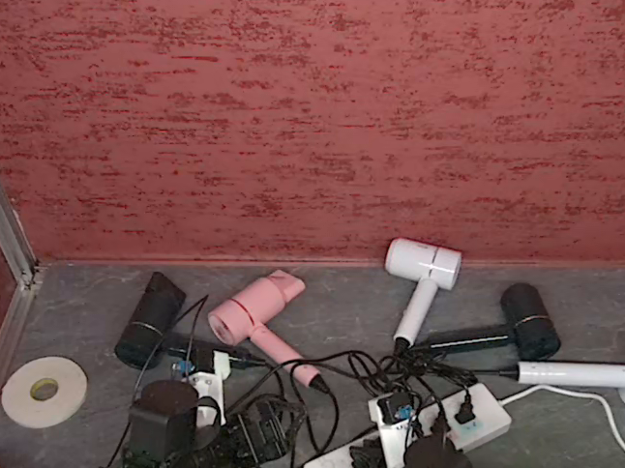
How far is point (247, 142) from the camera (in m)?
1.06
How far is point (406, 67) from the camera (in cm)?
96.5
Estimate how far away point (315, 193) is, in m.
1.14
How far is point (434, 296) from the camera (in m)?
1.15
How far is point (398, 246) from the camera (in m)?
1.18
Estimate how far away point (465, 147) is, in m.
1.07
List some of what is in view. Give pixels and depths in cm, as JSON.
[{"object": "dark green hair dryer back", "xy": [528, 328], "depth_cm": 108.5}, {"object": "white square hair dryer", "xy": [432, 268], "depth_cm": 115.5}, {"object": "white tape roll", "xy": [73, 386], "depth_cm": 106.4}, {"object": "pink hair dryer", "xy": [246, 314], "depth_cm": 108.7}]
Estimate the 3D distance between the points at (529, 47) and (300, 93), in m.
0.32
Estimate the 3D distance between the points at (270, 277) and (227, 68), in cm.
33.7
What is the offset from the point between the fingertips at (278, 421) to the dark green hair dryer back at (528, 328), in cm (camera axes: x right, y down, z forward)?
37.3, -11.7, 21.2
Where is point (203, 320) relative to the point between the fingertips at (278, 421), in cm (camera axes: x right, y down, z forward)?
-13.5, -13.0, 23.4
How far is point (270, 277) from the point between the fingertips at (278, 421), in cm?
35.4
